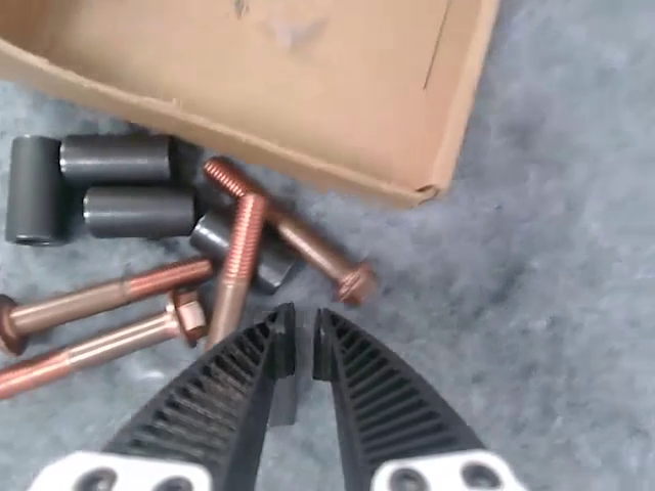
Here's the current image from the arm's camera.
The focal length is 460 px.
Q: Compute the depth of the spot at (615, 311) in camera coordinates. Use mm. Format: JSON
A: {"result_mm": 192}
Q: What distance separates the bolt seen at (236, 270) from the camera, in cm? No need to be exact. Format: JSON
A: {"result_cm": 15}
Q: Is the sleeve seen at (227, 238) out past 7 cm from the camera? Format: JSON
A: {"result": true}
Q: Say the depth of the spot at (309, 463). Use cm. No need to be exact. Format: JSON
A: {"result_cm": 17}
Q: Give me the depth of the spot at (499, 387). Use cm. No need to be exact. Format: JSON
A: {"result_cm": 18}
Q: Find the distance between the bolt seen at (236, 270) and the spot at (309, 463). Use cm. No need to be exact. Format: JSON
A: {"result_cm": 8}
